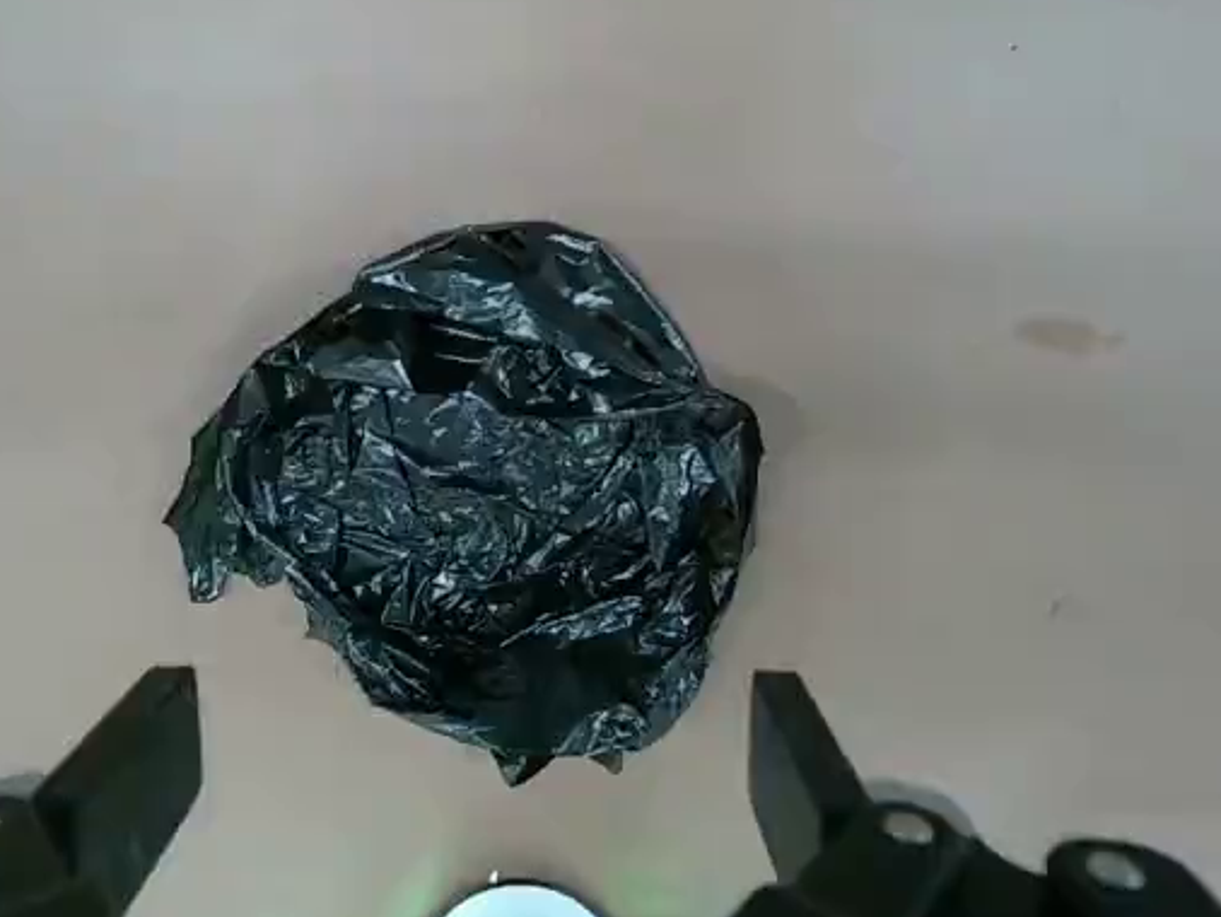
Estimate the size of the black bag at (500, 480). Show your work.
True span ~ 33.9 cm
Endpoints: (272, 348), (723, 610)
Apparent span = sqrt((723 - 272)**2 + (610 - 348)**2) = 522 px
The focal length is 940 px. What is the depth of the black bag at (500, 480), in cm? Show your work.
Depth = focal length * true span / apparent span = 940 * 33.9 / 522 = 61.0 cm
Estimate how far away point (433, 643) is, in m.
0.66
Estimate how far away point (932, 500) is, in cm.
65.9
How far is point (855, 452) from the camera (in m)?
0.65
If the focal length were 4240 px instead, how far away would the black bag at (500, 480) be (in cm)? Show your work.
Depth = focal length * true span / apparent span = 4240 * 33.9 / 522 = 275.4 cm
